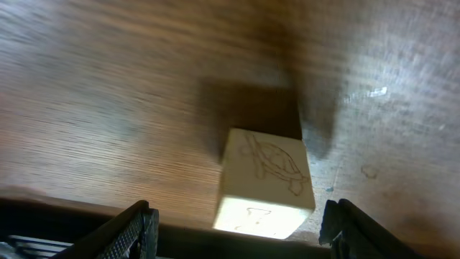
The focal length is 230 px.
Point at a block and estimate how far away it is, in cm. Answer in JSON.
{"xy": [266, 205], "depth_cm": 7.2}
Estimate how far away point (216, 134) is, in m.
0.097
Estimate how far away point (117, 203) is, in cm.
15.2
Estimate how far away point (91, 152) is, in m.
0.114
